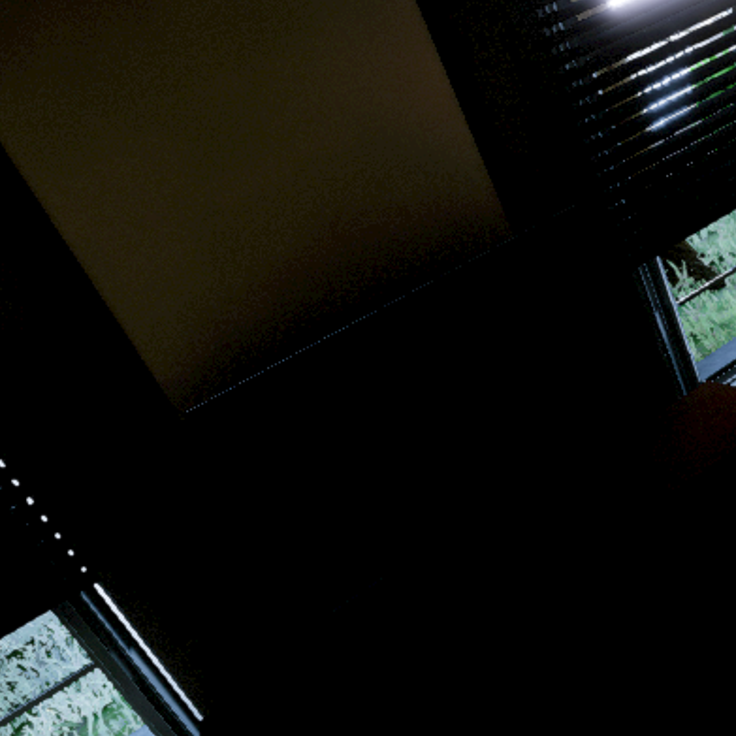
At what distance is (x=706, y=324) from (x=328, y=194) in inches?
153

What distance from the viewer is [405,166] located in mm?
2063

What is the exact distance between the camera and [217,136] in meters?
1.93

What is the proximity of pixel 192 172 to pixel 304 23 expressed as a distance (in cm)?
58

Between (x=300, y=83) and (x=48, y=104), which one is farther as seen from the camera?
(x=300, y=83)

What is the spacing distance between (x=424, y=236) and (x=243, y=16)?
33.7 inches

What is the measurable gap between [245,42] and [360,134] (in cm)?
42

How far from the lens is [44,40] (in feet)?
5.95

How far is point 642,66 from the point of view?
223cm

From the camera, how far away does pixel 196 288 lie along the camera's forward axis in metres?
1.99

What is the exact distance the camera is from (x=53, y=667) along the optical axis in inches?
201

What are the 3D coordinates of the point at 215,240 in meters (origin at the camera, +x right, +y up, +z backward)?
(-0.46, 0.41, -1.98)

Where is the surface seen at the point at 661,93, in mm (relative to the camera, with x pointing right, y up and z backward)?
(1193, 1118, -2279)

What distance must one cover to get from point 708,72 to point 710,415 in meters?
1.42

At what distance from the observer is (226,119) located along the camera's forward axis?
1.93m

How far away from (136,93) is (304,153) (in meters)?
0.49

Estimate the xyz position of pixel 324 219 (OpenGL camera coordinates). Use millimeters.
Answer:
(-127, 497, -2036)

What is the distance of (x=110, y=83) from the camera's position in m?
1.86

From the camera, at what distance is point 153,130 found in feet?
6.23
